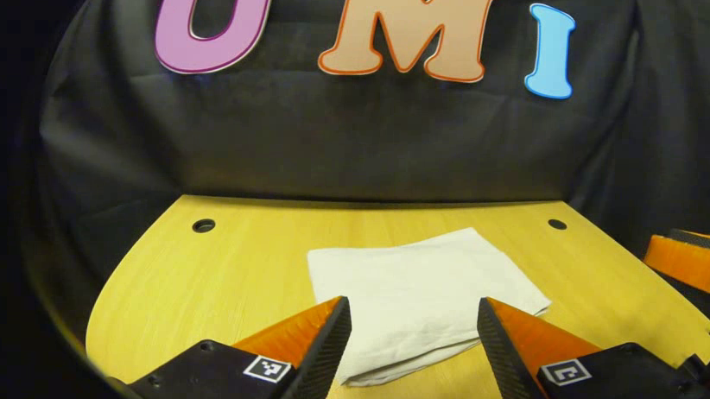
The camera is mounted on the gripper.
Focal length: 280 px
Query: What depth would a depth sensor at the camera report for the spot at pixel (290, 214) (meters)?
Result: 0.594
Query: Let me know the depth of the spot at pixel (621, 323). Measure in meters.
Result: 0.266
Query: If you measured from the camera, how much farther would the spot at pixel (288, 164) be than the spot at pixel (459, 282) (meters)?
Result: 0.173
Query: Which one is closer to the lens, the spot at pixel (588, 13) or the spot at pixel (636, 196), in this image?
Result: spot at pixel (588, 13)
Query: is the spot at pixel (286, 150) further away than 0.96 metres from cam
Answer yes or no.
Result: no
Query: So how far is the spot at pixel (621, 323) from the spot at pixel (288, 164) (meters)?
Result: 0.730
